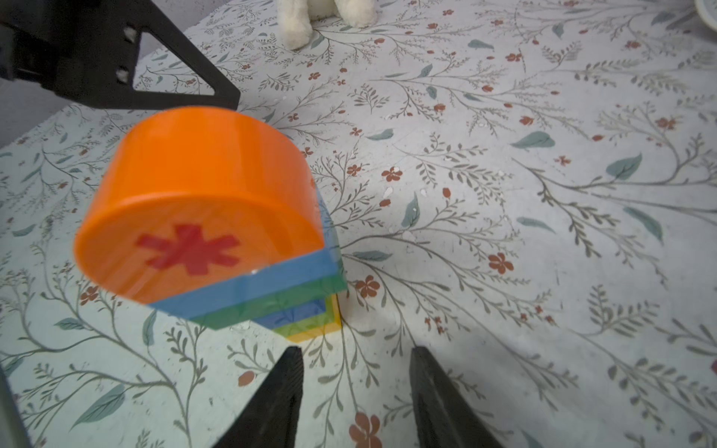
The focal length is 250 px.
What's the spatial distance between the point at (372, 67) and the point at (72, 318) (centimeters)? 37.7cm
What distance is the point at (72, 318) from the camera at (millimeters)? It's 201mm away.
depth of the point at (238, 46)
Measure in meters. Roughly 0.430m from the viewpoint.
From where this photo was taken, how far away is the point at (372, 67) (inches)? Its depth is about 12.6in.
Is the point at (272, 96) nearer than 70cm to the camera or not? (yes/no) Yes.
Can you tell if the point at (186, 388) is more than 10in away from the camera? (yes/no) No.
